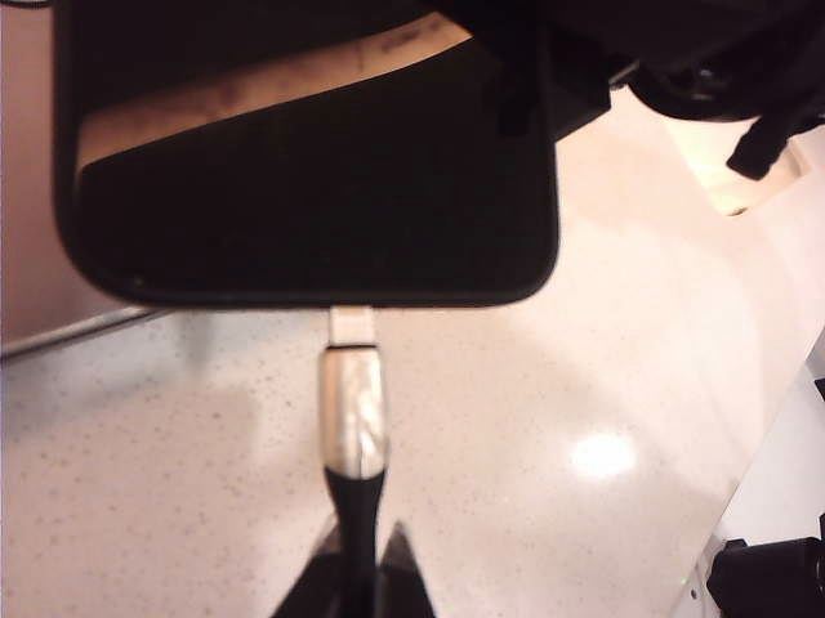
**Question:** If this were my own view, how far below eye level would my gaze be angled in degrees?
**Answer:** 45

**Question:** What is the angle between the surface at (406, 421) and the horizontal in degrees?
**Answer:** 0

